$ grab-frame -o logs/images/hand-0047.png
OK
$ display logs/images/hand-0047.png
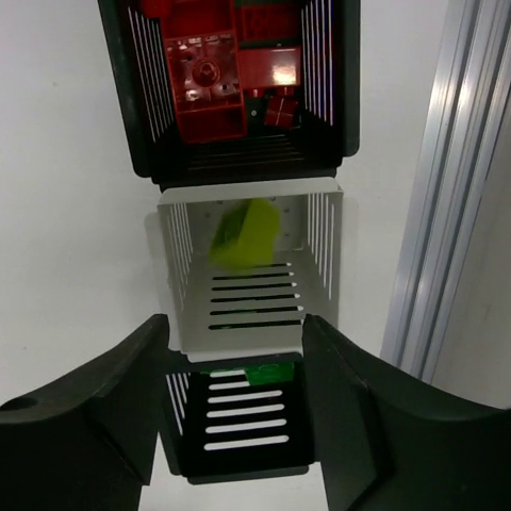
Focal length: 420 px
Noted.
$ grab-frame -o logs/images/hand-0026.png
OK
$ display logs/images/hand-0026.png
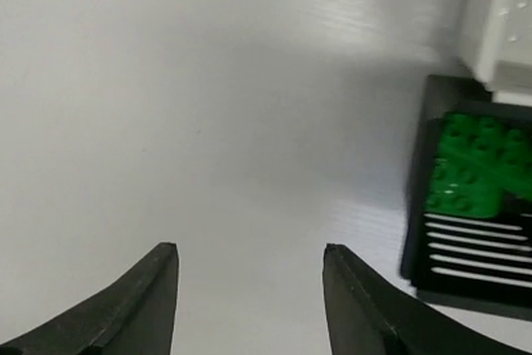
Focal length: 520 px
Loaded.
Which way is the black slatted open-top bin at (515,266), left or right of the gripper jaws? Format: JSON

{"estimate": "right"}

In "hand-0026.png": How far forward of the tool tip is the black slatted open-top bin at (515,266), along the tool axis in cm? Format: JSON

{"estimate_cm": 4.4}

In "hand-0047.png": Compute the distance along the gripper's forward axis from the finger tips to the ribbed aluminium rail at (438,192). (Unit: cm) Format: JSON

{"estimate_cm": 14.9}

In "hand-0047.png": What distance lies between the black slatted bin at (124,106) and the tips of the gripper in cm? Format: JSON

{"estimate_cm": 8.6}

